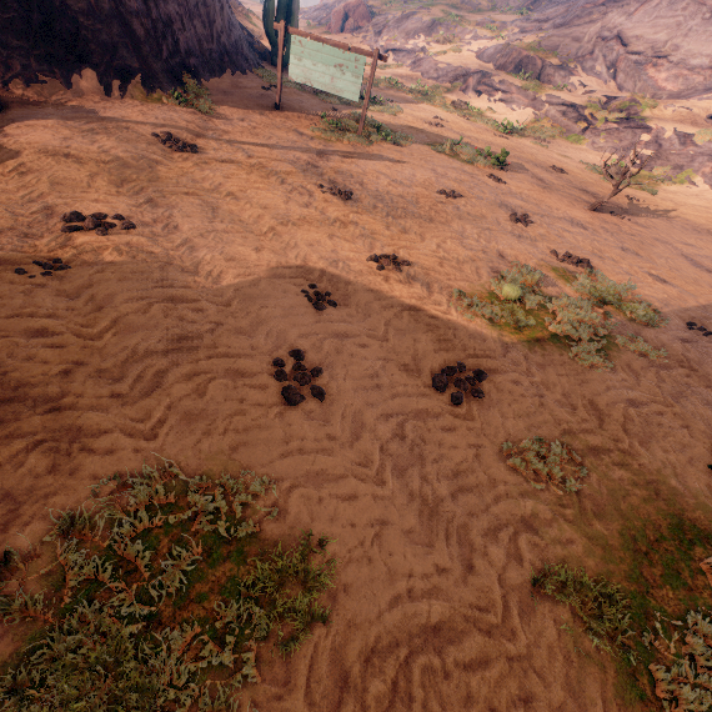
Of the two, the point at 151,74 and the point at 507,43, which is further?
the point at 507,43

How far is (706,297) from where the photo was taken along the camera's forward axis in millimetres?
8576

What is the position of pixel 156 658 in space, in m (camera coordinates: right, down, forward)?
(-1.13, 1.71, 2.28)

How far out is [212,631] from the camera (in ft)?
8.12

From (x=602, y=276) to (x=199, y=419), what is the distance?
8.08 metres

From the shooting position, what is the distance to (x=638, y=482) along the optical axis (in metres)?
4.24

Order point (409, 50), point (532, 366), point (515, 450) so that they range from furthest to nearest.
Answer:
point (409, 50) > point (532, 366) > point (515, 450)

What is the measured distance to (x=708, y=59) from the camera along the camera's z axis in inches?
859

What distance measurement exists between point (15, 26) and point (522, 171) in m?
14.1

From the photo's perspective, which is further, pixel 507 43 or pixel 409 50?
pixel 409 50

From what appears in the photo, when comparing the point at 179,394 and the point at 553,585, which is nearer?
the point at 553,585

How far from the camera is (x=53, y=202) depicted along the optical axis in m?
5.68

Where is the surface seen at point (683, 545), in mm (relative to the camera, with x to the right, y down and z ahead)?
(3057, 1762, 3788)

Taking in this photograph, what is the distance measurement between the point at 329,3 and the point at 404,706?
55.7 metres

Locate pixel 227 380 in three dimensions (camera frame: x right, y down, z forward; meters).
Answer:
(-1.28, 0.24, 3.98)

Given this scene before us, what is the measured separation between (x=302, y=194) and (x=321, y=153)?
3181mm

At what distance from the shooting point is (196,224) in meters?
6.14

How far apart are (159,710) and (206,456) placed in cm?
158

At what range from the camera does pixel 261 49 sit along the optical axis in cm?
1873

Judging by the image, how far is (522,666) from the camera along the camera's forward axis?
2779 millimetres

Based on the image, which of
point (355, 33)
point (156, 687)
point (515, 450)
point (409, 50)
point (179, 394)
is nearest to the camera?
point (156, 687)

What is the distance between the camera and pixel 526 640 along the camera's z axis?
113 inches

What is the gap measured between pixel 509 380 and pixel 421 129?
45.7ft
